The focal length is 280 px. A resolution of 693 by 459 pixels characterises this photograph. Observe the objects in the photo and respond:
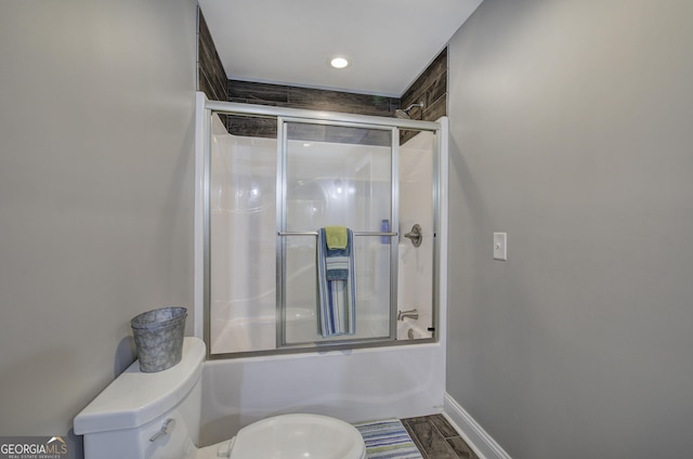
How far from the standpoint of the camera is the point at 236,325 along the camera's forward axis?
216 centimetres

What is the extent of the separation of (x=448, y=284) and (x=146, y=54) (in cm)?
186

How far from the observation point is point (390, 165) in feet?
6.05

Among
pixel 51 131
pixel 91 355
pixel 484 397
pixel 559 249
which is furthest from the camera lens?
pixel 484 397

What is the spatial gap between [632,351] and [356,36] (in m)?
2.01

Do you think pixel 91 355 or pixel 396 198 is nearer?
pixel 91 355

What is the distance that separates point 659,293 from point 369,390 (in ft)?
4.68

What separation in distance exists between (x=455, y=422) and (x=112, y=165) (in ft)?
6.79

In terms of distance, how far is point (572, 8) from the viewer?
1.04m

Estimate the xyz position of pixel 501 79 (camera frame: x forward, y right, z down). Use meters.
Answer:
(1.38, 0.76, -0.73)

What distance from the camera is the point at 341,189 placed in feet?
6.43

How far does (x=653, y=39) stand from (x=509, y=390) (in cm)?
138

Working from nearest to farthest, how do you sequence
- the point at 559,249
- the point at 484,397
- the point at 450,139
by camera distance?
the point at 559,249 < the point at 484,397 < the point at 450,139

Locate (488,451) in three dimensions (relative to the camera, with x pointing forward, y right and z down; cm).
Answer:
(140, 70, 110)

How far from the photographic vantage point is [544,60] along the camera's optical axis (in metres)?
1.15

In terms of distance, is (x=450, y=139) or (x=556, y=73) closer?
(x=556, y=73)

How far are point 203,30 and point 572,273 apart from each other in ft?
7.25

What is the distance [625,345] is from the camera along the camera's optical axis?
871mm

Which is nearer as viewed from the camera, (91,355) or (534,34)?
(91,355)

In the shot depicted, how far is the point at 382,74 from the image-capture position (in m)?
2.24

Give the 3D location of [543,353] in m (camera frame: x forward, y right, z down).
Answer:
(1.14, 0.79, 0.50)

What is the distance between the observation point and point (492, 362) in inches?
55.7

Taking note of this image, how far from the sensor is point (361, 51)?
6.38ft
